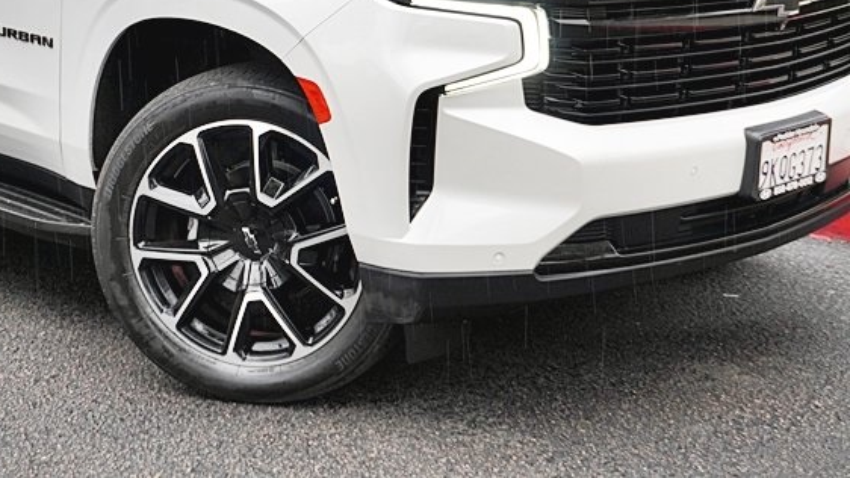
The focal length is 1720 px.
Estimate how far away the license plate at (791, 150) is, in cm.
415.6
